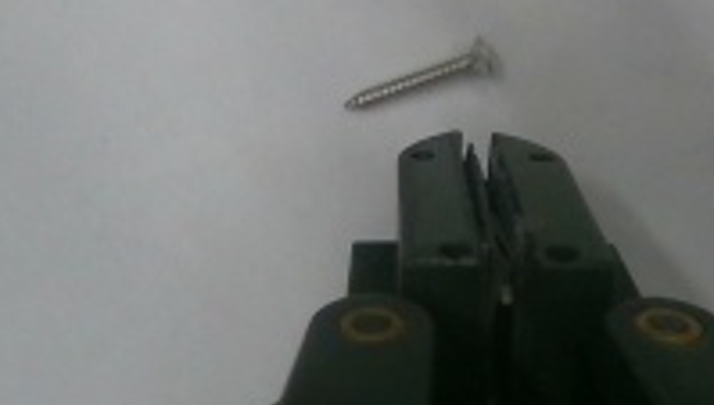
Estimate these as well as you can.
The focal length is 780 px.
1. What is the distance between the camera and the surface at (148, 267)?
132 mm.
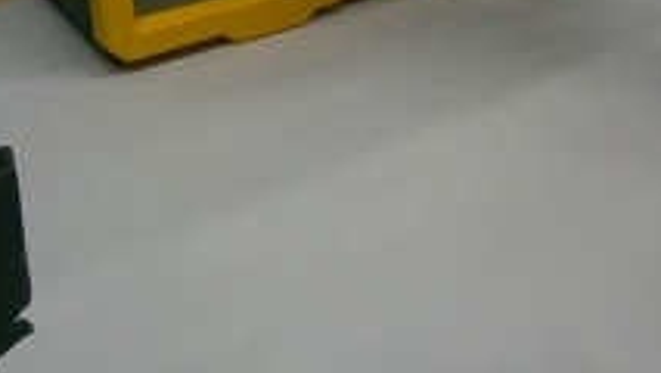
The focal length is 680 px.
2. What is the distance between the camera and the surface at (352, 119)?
340 mm.
